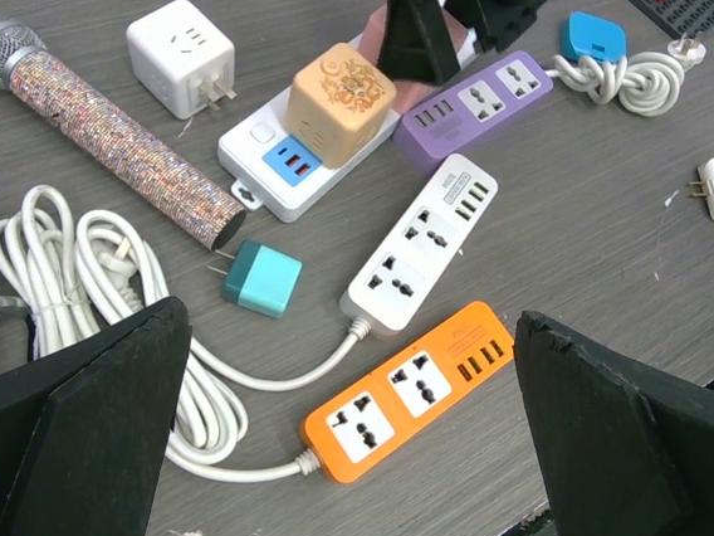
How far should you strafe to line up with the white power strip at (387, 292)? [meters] right 0.021 metres
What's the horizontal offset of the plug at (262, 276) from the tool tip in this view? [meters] left 0.065 metres
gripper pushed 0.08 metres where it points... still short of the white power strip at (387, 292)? yes
